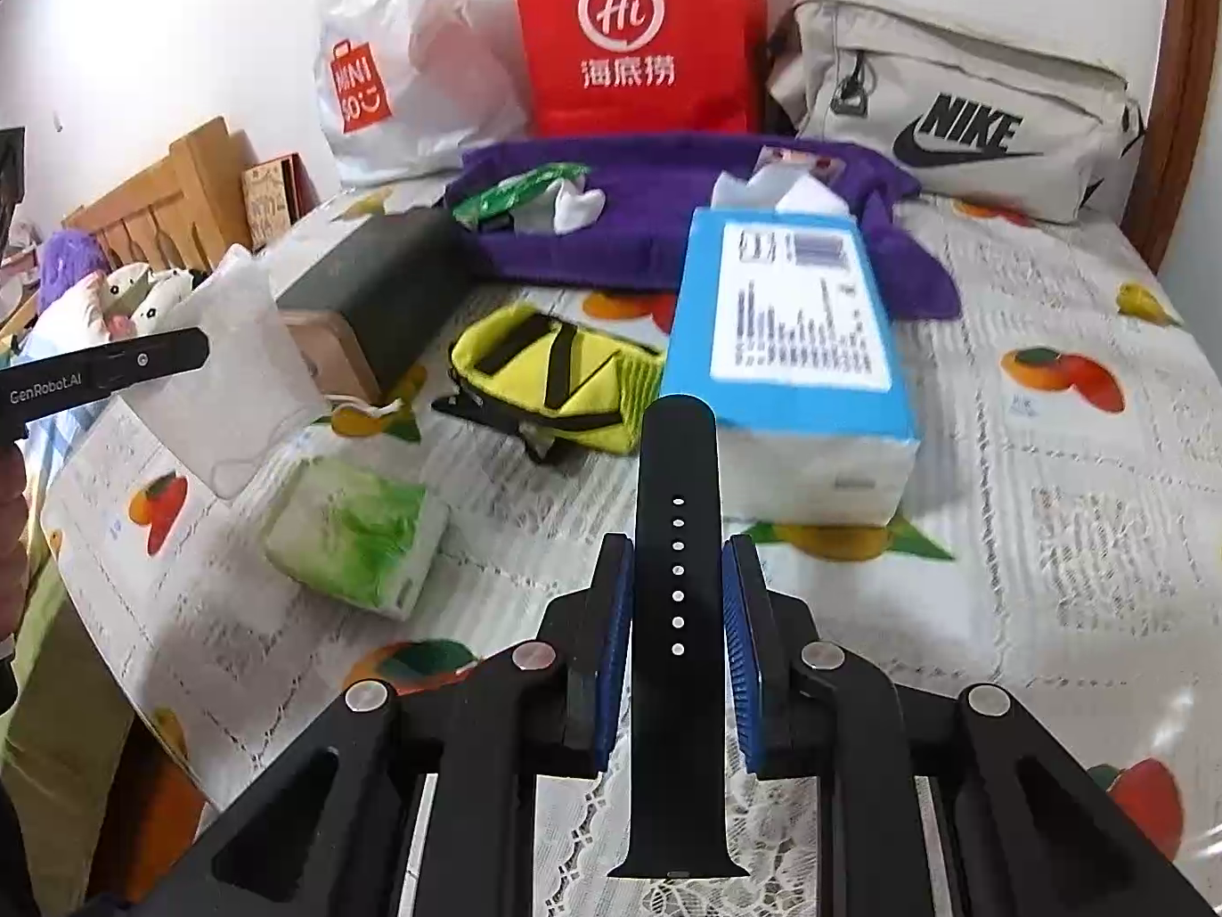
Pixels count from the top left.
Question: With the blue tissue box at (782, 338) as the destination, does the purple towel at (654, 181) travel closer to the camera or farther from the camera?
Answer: closer

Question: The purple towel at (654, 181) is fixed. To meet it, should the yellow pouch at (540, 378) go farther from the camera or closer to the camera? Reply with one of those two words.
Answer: farther

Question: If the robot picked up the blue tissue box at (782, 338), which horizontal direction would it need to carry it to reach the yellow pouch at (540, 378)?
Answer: left

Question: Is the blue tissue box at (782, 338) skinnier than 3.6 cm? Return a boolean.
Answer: false

